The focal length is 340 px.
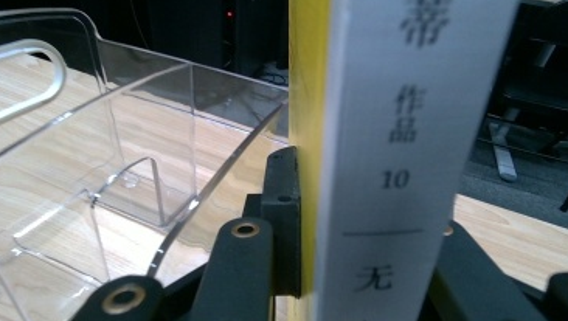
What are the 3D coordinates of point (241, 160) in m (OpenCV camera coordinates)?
(-0.018, 0.000, 0.147)

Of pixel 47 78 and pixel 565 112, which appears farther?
pixel 565 112

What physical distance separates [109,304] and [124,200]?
252mm

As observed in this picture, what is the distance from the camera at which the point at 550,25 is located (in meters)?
1.10

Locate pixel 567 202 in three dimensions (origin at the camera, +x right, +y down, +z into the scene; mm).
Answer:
(1090, 161, 1259)

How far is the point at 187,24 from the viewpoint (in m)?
1.38

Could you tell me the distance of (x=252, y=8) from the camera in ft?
4.63

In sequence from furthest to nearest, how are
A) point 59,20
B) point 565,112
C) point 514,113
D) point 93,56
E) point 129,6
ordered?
point 514,113 > point 129,6 > point 565,112 > point 93,56 > point 59,20

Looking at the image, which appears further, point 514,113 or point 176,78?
point 514,113

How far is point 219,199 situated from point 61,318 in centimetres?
14.9

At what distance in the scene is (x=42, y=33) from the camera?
0.21 meters

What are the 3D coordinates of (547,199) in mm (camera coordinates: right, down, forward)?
(1050, 155, 1307)

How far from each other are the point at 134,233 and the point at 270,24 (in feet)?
4.91

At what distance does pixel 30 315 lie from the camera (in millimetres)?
207

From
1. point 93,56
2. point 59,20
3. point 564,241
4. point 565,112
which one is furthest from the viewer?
point 565,112

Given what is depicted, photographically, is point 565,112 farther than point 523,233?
Yes

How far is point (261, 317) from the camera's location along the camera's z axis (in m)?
0.05

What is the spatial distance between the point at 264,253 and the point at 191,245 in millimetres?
72

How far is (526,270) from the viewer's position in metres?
0.27

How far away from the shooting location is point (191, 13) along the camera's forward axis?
1354 millimetres

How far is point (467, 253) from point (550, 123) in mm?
1940

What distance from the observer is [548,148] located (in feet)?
4.97

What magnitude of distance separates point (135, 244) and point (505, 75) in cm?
148.9
